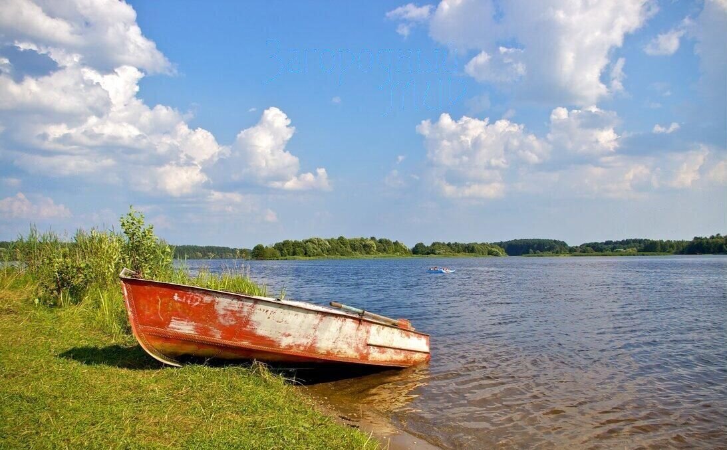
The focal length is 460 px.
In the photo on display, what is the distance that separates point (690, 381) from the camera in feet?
31.7

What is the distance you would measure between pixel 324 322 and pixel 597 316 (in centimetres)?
1405

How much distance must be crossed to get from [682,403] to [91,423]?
9300 millimetres

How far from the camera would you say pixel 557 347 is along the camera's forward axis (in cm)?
1262

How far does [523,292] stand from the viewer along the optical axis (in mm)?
27719

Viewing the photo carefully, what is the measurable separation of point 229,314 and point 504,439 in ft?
15.2

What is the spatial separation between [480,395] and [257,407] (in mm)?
4374

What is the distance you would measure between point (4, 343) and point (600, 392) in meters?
10.7

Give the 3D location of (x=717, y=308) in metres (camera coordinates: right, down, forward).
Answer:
(15.48, 3.67, 20.33)

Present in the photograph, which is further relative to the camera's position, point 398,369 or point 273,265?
point 273,265

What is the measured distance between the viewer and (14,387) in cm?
595

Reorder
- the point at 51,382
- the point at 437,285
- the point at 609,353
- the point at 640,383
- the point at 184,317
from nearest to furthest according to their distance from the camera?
the point at 51,382
the point at 184,317
the point at 640,383
the point at 609,353
the point at 437,285

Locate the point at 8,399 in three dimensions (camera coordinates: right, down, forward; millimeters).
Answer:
(-4222, 2072, 5523)

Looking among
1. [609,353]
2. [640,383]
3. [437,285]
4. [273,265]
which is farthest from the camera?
[273,265]

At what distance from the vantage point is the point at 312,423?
579cm

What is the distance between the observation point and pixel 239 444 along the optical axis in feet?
16.0

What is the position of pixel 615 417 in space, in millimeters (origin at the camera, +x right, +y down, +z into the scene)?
(4107, 3143, 7570)

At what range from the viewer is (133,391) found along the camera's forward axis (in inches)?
246

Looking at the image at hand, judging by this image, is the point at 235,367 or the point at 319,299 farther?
the point at 319,299

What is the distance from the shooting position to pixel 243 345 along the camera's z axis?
25.6ft

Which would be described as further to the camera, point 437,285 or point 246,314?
point 437,285

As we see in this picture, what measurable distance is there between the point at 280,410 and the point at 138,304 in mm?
3115

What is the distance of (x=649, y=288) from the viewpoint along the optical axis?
2912cm
